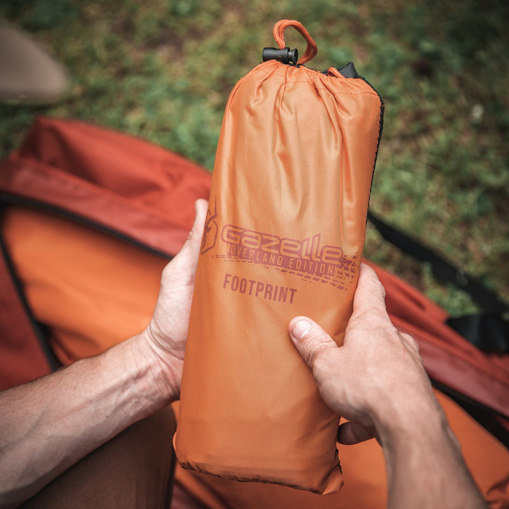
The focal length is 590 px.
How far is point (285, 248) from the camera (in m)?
0.467
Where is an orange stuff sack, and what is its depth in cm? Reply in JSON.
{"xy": [276, 271], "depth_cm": 46.7}
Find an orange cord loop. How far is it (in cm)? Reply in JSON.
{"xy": [302, 32], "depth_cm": 50.6}
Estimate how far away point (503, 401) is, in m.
0.562
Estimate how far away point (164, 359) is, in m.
0.558
